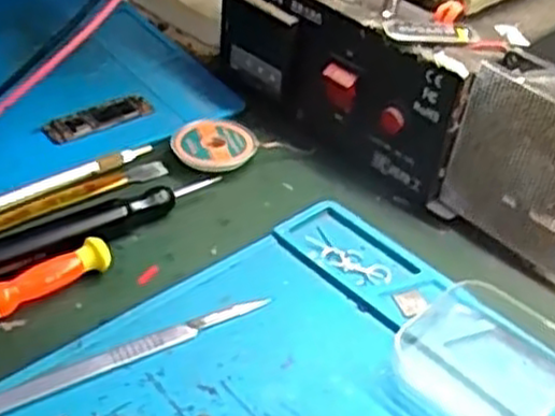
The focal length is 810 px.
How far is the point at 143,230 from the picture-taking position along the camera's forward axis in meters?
0.391

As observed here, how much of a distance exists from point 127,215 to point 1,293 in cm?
7.3

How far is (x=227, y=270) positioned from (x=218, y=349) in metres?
0.048

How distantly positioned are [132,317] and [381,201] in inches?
5.86

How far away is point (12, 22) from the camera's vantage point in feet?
1.715

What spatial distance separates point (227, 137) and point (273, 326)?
127 millimetres

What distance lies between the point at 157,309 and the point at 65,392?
5.6cm

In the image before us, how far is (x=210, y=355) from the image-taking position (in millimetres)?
330

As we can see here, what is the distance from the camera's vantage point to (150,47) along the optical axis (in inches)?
20.94

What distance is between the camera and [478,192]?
0.397 meters

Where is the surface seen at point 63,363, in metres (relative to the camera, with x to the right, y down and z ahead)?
(-0.086, 0.063, 0.322)

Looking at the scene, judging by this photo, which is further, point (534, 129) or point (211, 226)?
point (211, 226)

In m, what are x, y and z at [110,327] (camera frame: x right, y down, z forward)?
(-0.071, 0.050, 0.338)

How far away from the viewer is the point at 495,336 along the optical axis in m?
0.346

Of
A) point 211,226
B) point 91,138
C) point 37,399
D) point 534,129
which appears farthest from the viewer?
point 91,138

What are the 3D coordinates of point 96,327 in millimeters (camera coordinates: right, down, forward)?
(-76, 50, 336)

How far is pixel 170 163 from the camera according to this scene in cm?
43.2

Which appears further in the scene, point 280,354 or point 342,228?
point 342,228

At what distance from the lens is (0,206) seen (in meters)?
0.388

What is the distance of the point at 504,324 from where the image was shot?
1.142 feet

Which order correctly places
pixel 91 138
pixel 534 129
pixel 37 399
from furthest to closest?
pixel 91 138 > pixel 534 129 > pixel 37 399

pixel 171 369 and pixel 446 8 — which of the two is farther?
pixel 446 8

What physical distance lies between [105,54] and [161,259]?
19.2 centimetres
